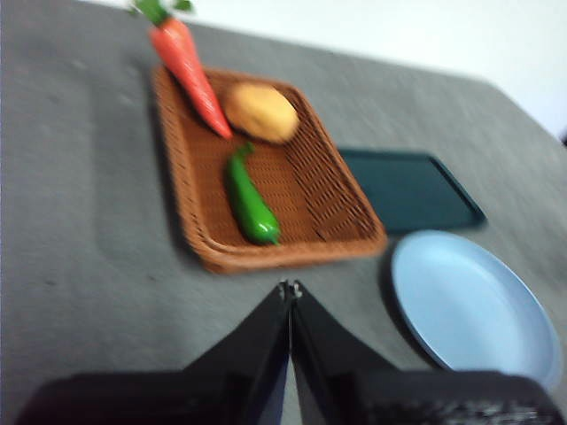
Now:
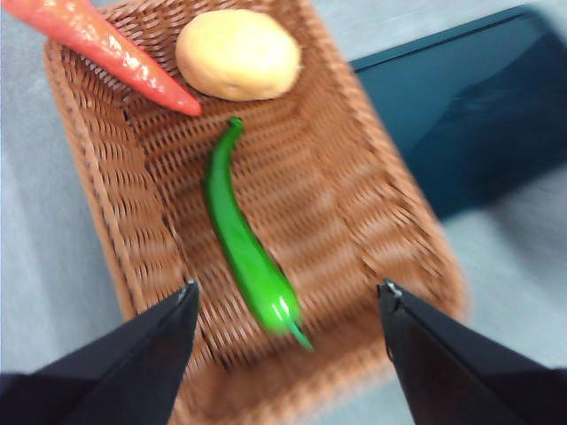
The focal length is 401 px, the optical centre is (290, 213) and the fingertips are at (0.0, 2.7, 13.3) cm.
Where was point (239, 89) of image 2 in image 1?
[260, 127]
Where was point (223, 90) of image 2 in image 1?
[250, 125]
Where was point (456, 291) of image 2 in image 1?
[378, 236]
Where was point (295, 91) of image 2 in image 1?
[291, 145]
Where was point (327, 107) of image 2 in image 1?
[311, 151]
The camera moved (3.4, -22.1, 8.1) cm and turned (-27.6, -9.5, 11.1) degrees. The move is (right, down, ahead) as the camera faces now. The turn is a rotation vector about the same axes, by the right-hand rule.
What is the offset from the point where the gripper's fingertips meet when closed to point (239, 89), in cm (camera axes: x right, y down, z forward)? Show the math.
Same point in image 1: (260, 127)
Lens distortion: small
Without the rotation = (260, 127) rotated by (27.6, 9.5, -11.1) degrees = (286, -115)
Parallax in y = -115 − 89 = -204 px
Pixels from centre = -115 − 213 = -328 px
Depth = (focal length × move down − pixels from centre × move ahead) ÷ parallax = (401 × (-22.1) − (-328) × 8.1) ÷ (-204) = (-8862.1 − (-2656.8)) ÷ (-204) = -6205.3 ÷ (-204) = 30.4 cm
Right of the camera = (x − centre x) × depth ÷ focal length = (239 − 290) × 30.4 ÷ 401 = -3.9 cm
Down from the camera = (y − centre y) × depth ÷ focal length = (89 − 213) × 30.4 ÷ 401 = -9.4 cm
From the fingertips = (right, down, depth) − fingertips = (-3.9, -9.4, 30.4) − (0.0, 2.7, 13.3) = (-3.9, -12.1, 17.1) cm
Between the fingers? no
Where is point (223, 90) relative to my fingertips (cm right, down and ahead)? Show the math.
Same point in image 1: (250, 125)
Lens distortion: small
Without the rotation = (250, 125) rotated by (27.6, 9.5, -11.1) degrees = (273, -114)
Parallax in y = -114 − 90 = -204 px
Pixels from centre = -114 − 213 = -327 px
Depth = (focal length × move down − pixels from centre × move ahead) ÷ parallax = (401 × (-22.1) − (-327) × 8.1) ÷ (-204) = (-8862.1 − (-2648.7)) ÷ (-204) = -6213.4 ÷ (-204) = 30.5 cm
Right of the camera = (x − centre x) × depth ÷ focal length = (223 − 290) × 30.5 ÷ 401 = -5.1 cm
Down from the camera = (y − centre y) × depth ÷ focal length = (90 − 213) × 30.5 ÷ 401 = -9.4 cm
From the fingertips = (right, down, depth) − fingertips = (-5.1, -9.4, 30.5) − (0.0, 2.7, 13.3) = (-5.1, -12.1, 17.2) cm
Between the fingers? no
